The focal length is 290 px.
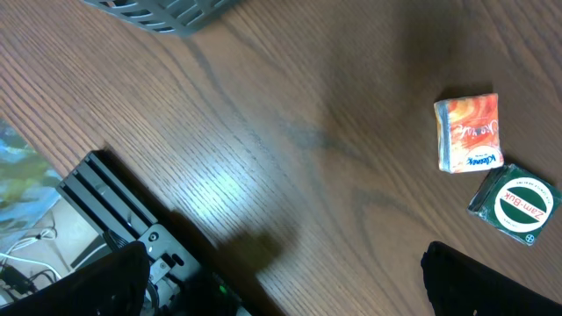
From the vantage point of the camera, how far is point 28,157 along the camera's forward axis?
326 mm

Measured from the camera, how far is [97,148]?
0.32m

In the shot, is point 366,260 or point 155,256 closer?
point 155,256

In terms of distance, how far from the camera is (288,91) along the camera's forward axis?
0.31 m

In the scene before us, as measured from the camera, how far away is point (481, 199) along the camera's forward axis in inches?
11.51

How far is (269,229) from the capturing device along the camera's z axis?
0.32 meters

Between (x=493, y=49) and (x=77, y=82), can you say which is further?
(x=77, y=82)

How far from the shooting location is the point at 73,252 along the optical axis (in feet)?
1.08

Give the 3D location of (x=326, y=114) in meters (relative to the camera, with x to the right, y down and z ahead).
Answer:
(0.047, -0.048, 0.308)

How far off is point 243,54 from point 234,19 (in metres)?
0.04

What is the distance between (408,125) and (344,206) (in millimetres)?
111

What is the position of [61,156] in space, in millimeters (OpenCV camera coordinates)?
(-254, -3, 324)

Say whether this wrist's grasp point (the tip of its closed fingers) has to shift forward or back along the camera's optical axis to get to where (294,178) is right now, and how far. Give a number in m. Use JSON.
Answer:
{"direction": "forward", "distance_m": 0.219}

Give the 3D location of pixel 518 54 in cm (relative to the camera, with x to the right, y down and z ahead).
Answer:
(24.7, -10.9, 29.6)

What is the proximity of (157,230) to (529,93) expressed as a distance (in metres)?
0.42

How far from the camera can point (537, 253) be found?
30.9cm

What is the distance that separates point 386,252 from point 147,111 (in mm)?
310

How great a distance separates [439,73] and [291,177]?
0.19 meters

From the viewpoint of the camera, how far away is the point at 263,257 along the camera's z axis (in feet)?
1.06

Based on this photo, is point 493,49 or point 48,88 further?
point 48,88

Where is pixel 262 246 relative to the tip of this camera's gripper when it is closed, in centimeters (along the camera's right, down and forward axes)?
(-2.2, 6.5, 22.6)

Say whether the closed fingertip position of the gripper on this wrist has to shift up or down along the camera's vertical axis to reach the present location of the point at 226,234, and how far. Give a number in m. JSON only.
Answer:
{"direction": "down", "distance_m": 0.052}

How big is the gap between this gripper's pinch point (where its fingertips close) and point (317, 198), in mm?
223

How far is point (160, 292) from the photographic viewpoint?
29.0 cm
